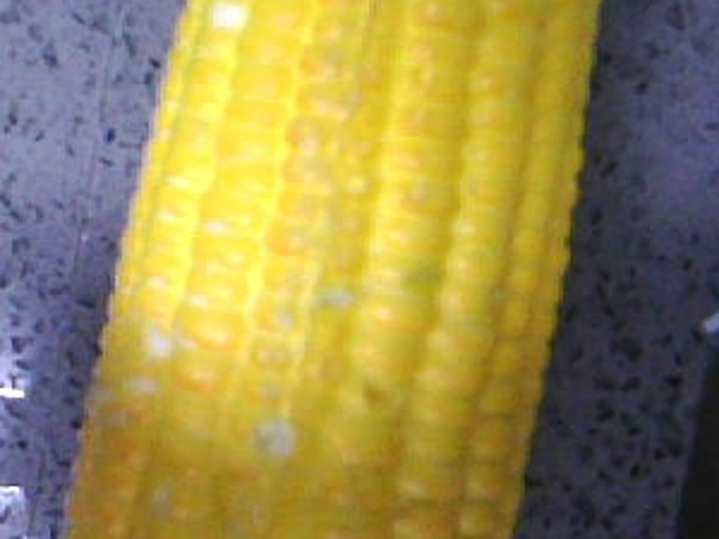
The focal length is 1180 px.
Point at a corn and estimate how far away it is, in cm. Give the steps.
Location: (317, 391)
Edge pixels: (145, 165), (567, 242)
Size in pixels = sqrt((567 - 145)^2 + (242 - 165)^2) = 429 px
Real size: about 4.8 cm
Distance = focal length * real size / size in pixels = 1180 * 4.8 / 429 = 13.2 cm
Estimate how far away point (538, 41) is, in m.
0.13
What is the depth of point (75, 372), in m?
0.17
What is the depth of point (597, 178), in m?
0.17
